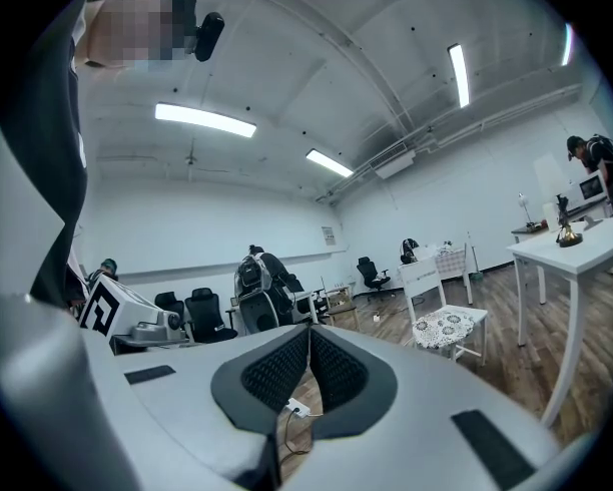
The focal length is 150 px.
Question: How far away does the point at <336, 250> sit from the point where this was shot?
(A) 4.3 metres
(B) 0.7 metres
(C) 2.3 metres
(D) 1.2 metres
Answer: (A)

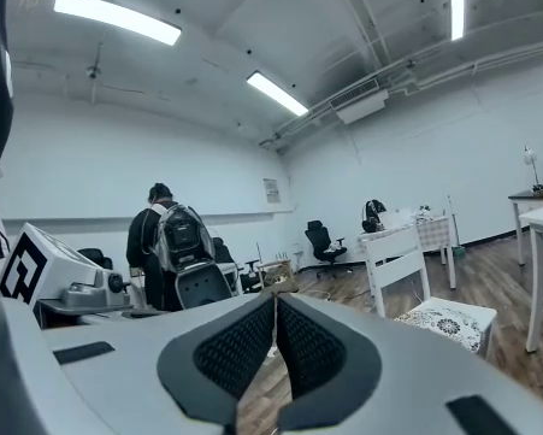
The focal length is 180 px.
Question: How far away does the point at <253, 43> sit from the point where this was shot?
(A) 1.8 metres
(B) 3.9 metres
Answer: (A)

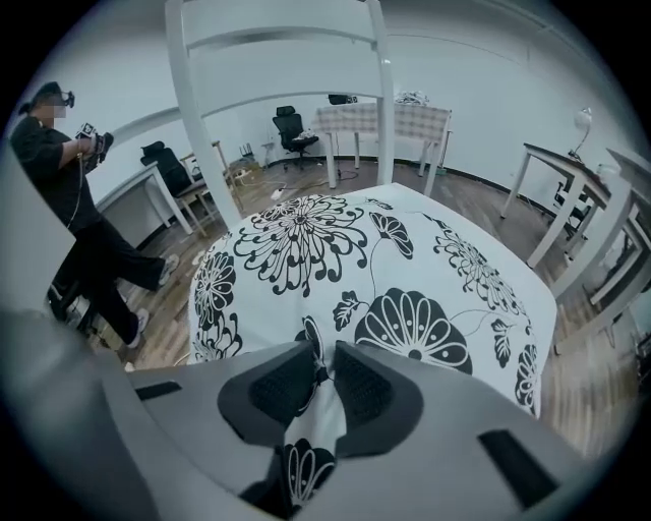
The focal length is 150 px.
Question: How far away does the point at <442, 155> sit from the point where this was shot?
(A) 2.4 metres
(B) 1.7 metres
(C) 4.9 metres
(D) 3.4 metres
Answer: (B)

